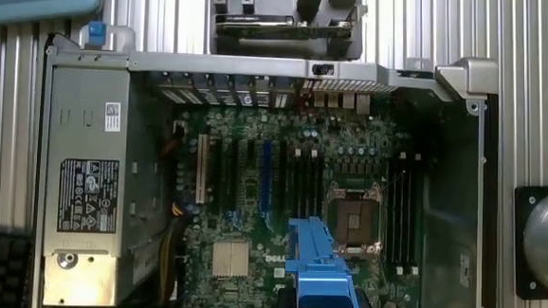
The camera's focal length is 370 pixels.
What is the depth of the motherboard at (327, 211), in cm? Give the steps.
Real size ≈ 30.9 cm
Edge pixels: (175, 213), (419, 211)
Apparent size = sqrt((419 - 175)^2 + (213 - 211)^2) = 244 px
Distance = focal length * real size / apparent size = 370 * 30.9 / 244 = 46.9 cm
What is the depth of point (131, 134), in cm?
33.9
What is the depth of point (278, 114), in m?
0.485
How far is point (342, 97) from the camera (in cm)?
47.6
